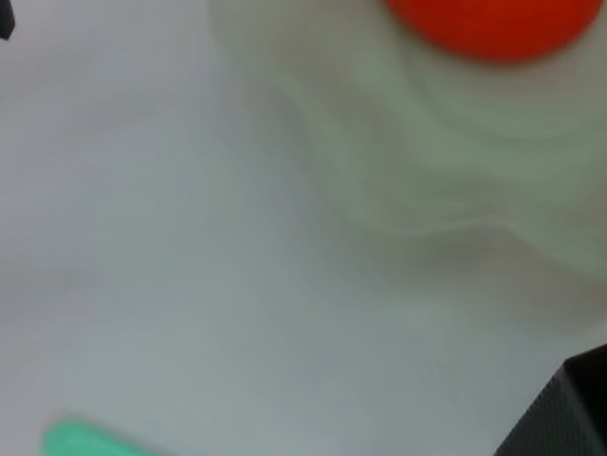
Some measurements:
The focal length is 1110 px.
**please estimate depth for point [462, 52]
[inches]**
It's about 15.1 inches away.

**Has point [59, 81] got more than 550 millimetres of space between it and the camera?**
No

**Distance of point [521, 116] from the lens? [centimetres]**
Depth: 38.8 centimetres.

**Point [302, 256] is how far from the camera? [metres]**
I'd estimate 0.374 metres.

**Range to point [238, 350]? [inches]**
The camera is 14.2 inches from point [238, 350].

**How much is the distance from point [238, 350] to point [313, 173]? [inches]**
About 2.7 inches.

